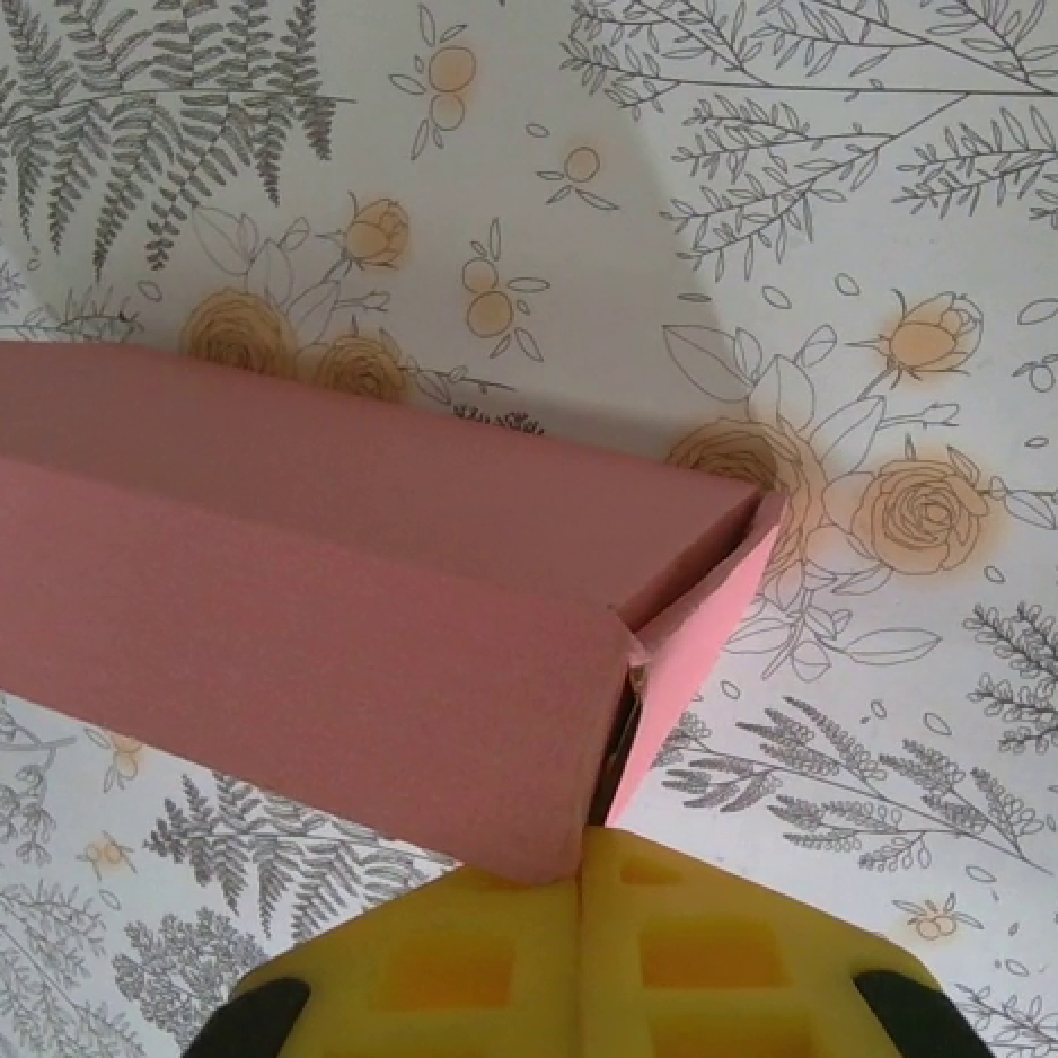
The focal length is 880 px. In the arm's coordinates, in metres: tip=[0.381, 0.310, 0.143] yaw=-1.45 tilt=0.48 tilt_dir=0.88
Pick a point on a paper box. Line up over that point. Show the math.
Paper box: pixel (389, 614)
Where the gripper would land: (751, 636)
Offset right in the picture ≈ -0.017 m
Offset up in the picture ≈ 0.029 m
Picture right, in the arm's axes = (cos(yaw), sin(yaw)) = (cos(-1.45), sin(-1.45)) = (0.121, -0.993)
Picture up, in the arm's axes = (-sin(yaw), cos(yaw)) = (0.993, 0.121)
Move = offset right * picture right + offset up * picture up = -0.017 * (0.121, -0.993) + 0.029 * (0.993, 0.121) = (0.027, 0.020) m
Goal = tip + move = (0.381, 0.310) + (0.027, 0.020) = (0.408, 0.330) m
Distance to move = sqrt(0.027^2 + 0.020^2) = 0.034 m
Lined up to begin with (within 0.02 m)? 0.034 >= 0.02, so no
